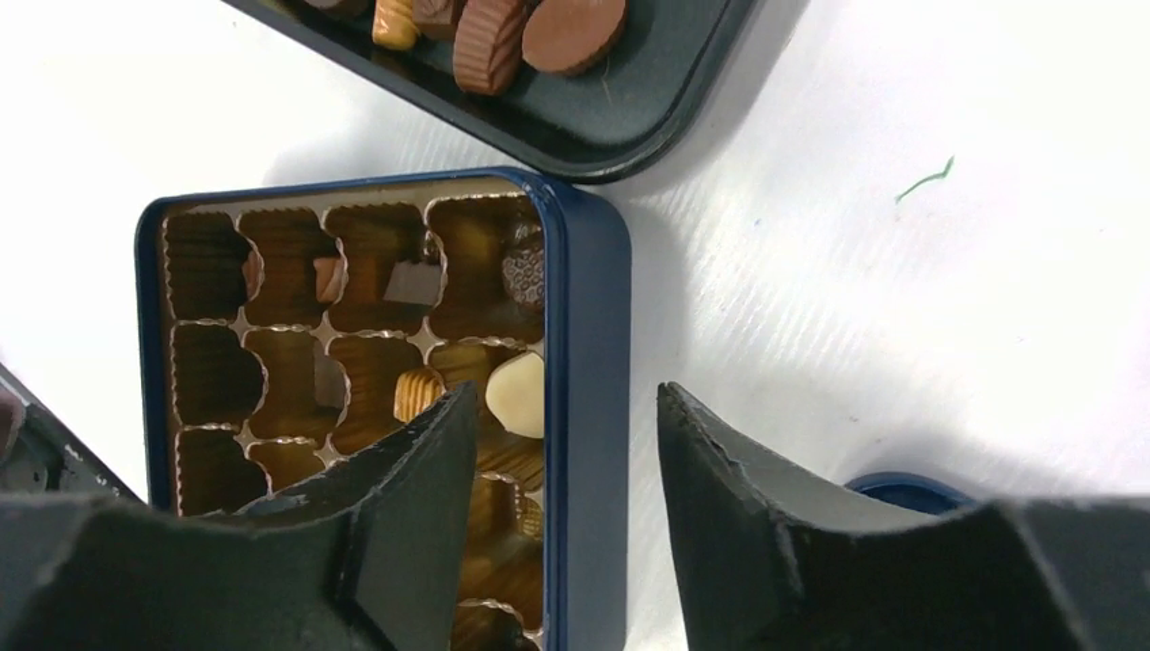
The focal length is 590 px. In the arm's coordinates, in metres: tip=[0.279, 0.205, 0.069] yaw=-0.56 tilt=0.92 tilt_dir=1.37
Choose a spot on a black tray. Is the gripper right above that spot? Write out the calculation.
Black tray: at (589, 125)
Spot straight below the gripper: (598, 381)
Error right in the image ~ -0.018 m
Error up in the image ~ 0.084 m
Image right, in the arm's axes = (cos(yaw), sin(yaw)) = (cos(-0.56), sin(-0.56)) = (0.847, -0.531)
Image up, in the arm's axes = (-sin(yaw), cos(yaw)) = (0.531, 0.847)
Move = error right * image right + error up * image up = -0.018 * (0.847, -0.531) + 0.084 * (0.531, 0.847) = (0.029, 0.081) m
Target = tip + move = (0.279, 0.205) + (0.029, 0.081) = (0.308, 0.286) m
Length of the move = sqrt(0.029**2 + 0.081**2) = 0.086 m
Lined up (within 0.02 m)? 0.086 >= 0.02, so no
